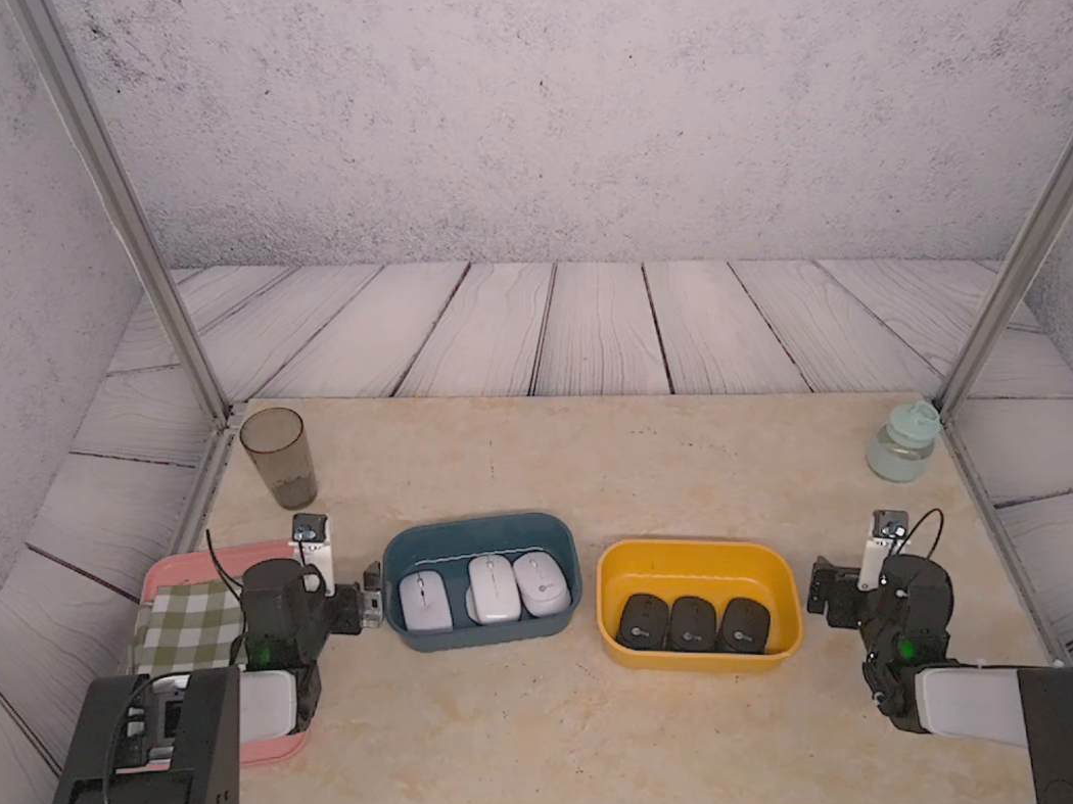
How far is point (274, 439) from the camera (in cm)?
102.0
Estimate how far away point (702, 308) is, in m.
1.15
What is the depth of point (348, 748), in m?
0.89
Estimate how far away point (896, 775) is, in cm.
86.4
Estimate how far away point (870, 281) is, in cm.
111.2
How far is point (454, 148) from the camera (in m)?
0.96
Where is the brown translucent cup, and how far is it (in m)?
(273, 436), 1.013 m
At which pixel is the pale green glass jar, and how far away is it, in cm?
(897, 453), 109.1 cm
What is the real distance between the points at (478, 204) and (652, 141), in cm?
23.7
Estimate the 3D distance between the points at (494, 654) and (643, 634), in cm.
18.8
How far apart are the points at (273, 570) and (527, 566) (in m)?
0.35
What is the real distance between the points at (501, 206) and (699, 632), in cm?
60.7
